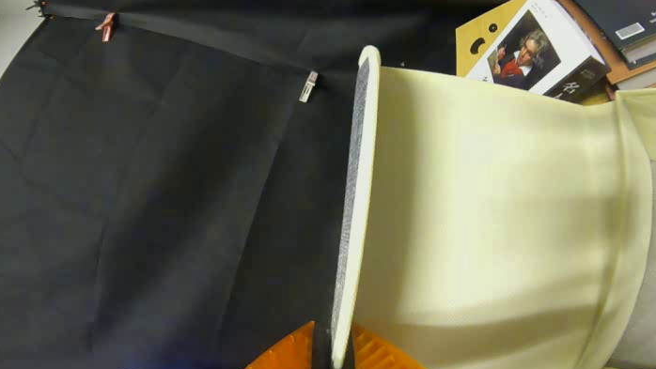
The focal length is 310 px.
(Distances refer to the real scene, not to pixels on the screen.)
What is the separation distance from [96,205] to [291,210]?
517mm

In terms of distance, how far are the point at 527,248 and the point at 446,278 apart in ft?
0.208

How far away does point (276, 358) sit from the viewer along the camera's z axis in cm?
9.9

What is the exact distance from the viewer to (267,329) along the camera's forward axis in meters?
0.705

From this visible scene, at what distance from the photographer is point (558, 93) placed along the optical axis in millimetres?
276

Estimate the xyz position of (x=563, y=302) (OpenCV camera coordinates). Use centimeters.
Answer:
(17.1, 9.6, 15.9)

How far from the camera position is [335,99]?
86.4cm

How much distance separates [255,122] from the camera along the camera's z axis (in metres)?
0.778

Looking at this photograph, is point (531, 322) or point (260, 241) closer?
point (531, 322)

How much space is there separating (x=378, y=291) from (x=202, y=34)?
89.4 centimetres

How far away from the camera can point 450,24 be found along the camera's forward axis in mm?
637

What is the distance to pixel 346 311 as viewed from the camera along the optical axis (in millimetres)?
110

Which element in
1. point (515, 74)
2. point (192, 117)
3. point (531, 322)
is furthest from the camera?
point (192, 117)

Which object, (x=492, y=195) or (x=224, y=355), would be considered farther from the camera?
(x=224, y=355)

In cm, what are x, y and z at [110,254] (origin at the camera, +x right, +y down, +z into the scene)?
(-54.2, 19.1, 60.7)

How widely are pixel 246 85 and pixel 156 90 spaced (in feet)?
0.823

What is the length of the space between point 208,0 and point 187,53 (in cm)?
18.8

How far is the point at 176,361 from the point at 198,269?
0.313 metres

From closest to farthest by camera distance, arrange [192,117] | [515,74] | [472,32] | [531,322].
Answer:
[531,322] → [515,74] → [472,32] → [192,117]

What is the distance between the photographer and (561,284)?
0.530ft

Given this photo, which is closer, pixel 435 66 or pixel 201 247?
pixel 201 247

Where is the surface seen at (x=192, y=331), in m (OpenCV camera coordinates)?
(-0.348, 0.422, 0.641)

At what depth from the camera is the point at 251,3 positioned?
2.110 feet
